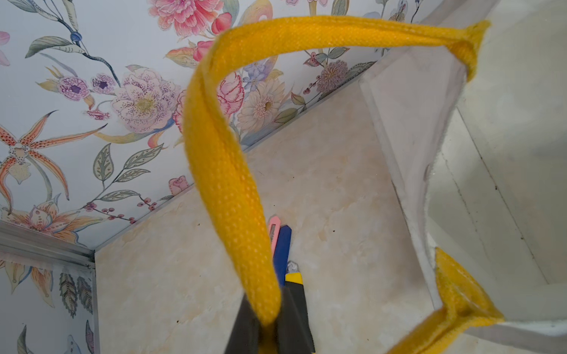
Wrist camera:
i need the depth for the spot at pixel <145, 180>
21.7 in
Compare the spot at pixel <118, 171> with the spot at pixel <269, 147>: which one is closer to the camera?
The spot at pixel <118, 171>
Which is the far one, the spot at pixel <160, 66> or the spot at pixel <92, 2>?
The spot at pixel <160, 66>
